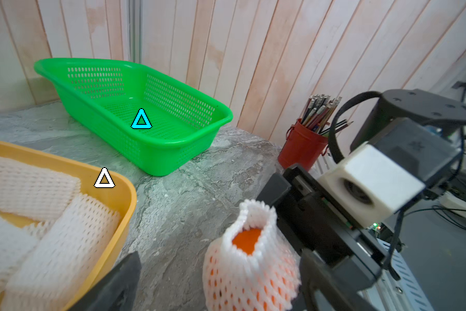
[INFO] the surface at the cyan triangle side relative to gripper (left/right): left
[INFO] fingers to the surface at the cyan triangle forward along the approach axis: 39.1 cm
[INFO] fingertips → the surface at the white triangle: 19.2 cm
